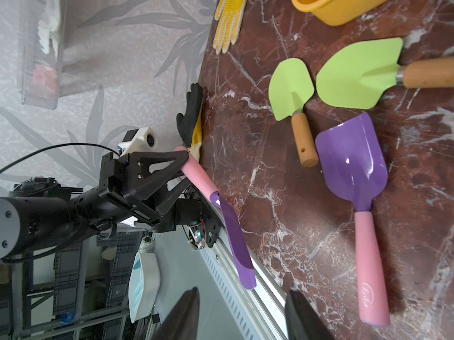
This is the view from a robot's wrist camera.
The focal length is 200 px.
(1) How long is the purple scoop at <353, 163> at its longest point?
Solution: 9.9 cm.
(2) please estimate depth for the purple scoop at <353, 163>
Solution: 23.8 cm.
